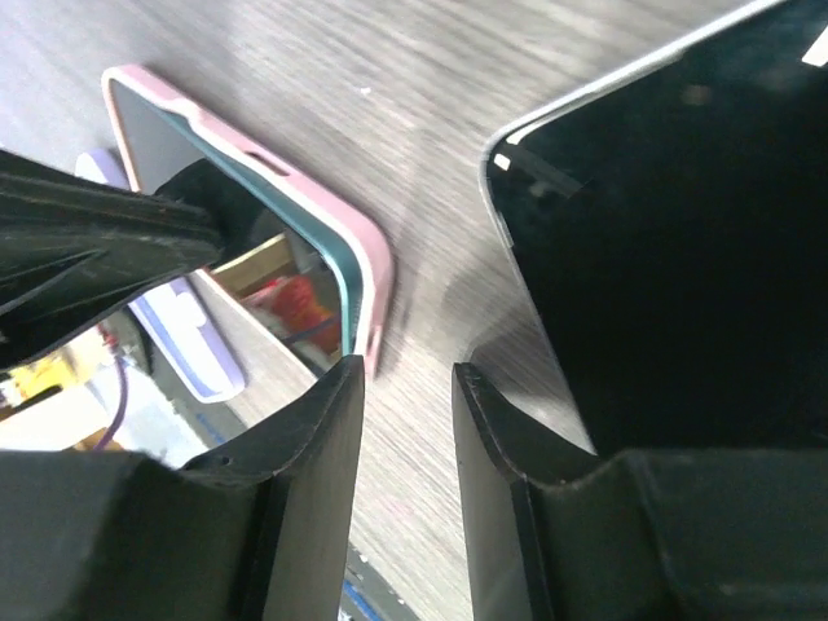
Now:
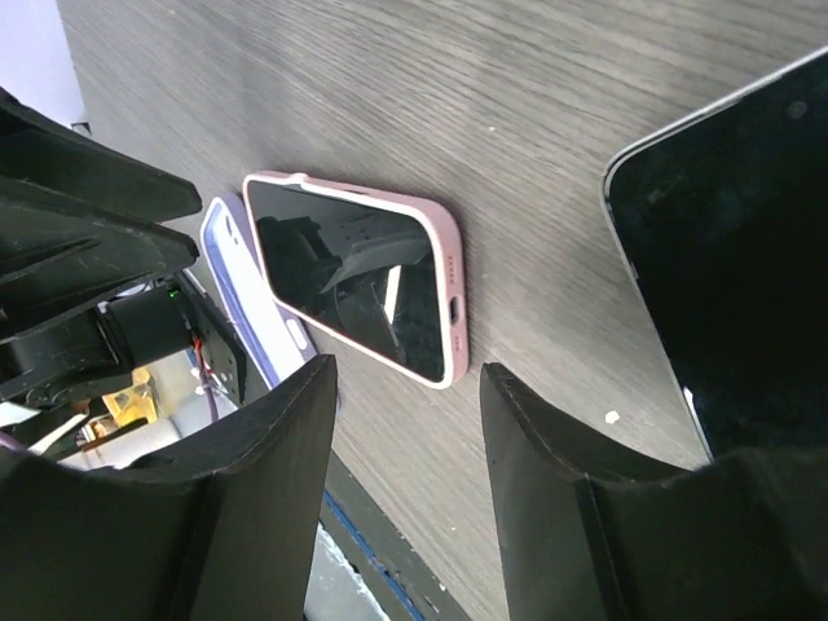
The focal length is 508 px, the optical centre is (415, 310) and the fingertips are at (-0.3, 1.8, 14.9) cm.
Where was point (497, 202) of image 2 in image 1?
[378, 178]
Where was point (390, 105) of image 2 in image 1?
[251, 55]
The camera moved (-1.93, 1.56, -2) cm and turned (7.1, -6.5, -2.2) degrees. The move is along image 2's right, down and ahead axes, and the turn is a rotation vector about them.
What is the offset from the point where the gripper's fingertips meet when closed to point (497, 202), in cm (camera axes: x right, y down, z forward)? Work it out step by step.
Match in image 1: (378, 178)
Lens distortion: small
With the camera's turn undone = (378, 178) rotated by (-7.1, 6.5, 2.2) degrees = (440, 243)
Shift in x = 440 - 497 = -57 px
Pixels from centre = 440 - 415 = 25 px
Depth = (focal length * move right - pixels from centre * move ahead) / shift = (508 * (-1.93) - 25 * (-2)) / (-57) = (-980.44 - (-50)) / (-57) = -930.44 / (-57) = 16.3 cm
Right of the camera = (x - centre x) * depth / focal length = (497 - 415) * 16.3 / 508 = 2.6 cm
Down from the camera = (y - centre y) * depth / focal length = (202 - 310) * 16.3 / 508 = -3.5 cm
Offset = (right, down, depth) - fingertips = (2.6, -3.5, 16.3) - (-0.3, 1.8, 14.9) = (2.9, -5.3, 1.4) cm
Between the fingers? no
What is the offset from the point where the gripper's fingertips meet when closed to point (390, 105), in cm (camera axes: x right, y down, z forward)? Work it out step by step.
Match in image 1: (251, 55)
Lens distortion: small
With the camera's turn undone = (251, 55) rotated by (-7.1, 6.5, 2.2) degrees = (327, 131)
Shift in x = 327 - 390 = -63 px
Pixels from centre = 327 - 415 = -88 px
Depth = (focal length * move right - pixels from centre * move ahead) / shift = (508 * (-1.93) - (-88) * (-2)) / (-63) = (-980.44 - 176) / (-63) = -1156.44 / (-63) = 18.4 cm
Right of the camera = (x - centre x) * depth / focal length = (390 - 415) * 18.4 / 508 = -0.9 cm
Down from the camera = (y - centre y) * depth / focal length = (105 - 310) * 18.4 / 508 = -7.4 cm
Offset = (right, down, depth) - fingertips = (-0.9, -7.4, 18.4) - (-0.3, 1.8, 14.9) = (-0.6, -9.2, 3.5) cm
Between the fingers? no
